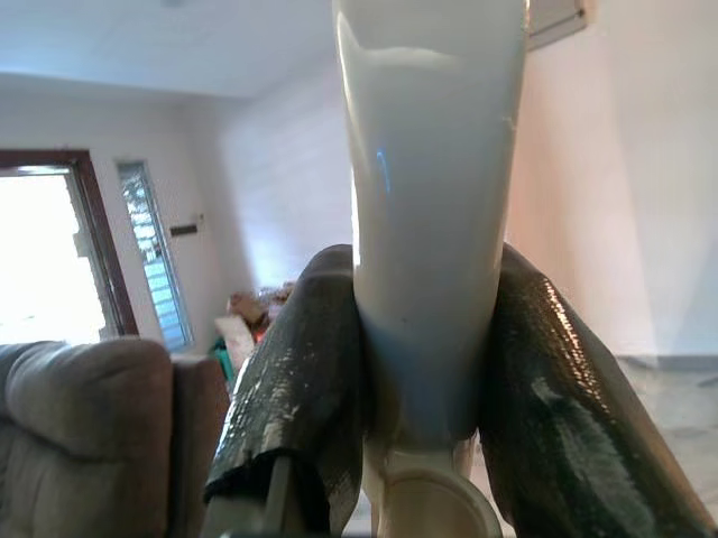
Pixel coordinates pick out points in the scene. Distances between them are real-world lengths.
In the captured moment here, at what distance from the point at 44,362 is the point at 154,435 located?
1.156ft

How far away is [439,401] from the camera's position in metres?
0.07

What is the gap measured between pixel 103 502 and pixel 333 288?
1008 millimetres

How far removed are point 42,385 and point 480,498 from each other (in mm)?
1164

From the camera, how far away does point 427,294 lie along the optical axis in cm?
6.1

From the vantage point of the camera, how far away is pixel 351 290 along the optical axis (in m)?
0.07

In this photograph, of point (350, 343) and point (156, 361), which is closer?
point (350, 343)

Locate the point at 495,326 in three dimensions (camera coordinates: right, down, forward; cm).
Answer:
(1.8, 0.9, 6.2)

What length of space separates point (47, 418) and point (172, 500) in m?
0.32

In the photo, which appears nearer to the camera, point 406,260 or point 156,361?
point 406,260

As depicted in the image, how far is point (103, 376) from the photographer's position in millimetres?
879

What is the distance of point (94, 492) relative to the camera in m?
0.85

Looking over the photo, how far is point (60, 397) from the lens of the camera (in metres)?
0.92

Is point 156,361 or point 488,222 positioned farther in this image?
point 156,361

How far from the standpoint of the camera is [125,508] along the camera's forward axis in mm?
847

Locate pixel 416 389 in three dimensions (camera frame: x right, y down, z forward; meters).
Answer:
(0.008, 0.019, 0.068)

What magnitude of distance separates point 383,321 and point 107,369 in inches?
38.49

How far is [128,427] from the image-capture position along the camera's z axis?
2.835 feet

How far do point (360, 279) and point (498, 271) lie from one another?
19mm

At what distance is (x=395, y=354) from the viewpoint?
0.07 m

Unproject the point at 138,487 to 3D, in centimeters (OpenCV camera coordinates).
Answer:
(-42.0, 42.3, 86.0)
